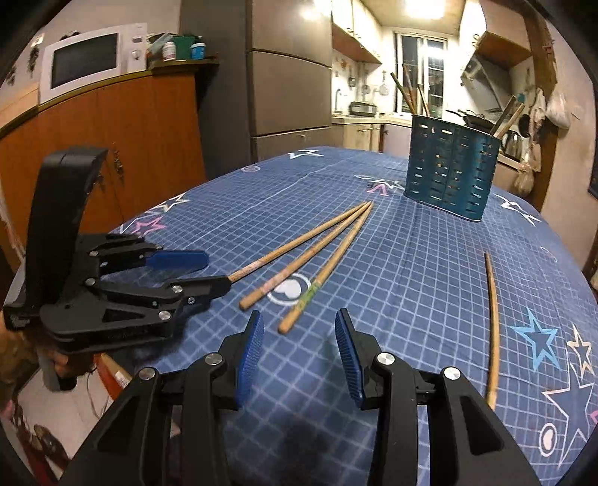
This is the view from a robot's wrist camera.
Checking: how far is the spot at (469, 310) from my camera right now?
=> 15.2 cm from the camera.
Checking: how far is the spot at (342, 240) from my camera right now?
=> 24.2 cm from the camera.
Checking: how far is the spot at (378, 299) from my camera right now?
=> 17.1 cm from the camera.
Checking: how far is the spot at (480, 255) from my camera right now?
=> 21.4 cm from the camera.
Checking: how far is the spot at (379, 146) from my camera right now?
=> 252.9 cm from the camera.
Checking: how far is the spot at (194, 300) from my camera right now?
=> 15.2 cm from the camera.
